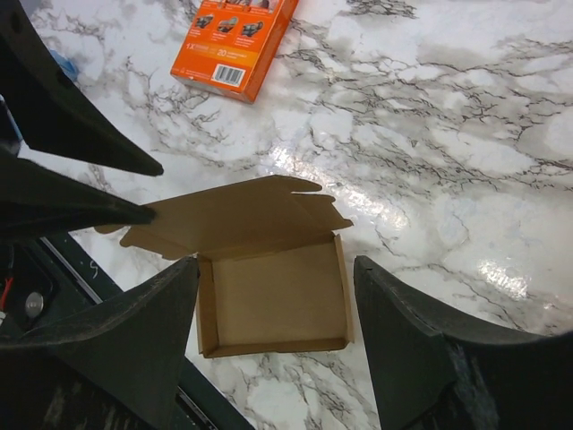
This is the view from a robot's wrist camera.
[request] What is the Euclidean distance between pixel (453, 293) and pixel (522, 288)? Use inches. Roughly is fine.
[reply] 2 inches
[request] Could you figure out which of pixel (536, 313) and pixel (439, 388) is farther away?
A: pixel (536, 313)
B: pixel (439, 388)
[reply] A
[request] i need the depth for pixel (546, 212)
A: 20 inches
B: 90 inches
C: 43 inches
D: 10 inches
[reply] D
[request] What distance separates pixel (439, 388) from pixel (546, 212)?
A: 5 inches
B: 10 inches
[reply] B
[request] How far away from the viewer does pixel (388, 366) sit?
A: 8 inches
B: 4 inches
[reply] B
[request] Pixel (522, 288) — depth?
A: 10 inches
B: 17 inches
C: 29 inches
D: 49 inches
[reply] A
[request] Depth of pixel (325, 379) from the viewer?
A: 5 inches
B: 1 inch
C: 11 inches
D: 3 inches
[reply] C
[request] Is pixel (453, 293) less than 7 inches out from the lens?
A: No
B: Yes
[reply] A
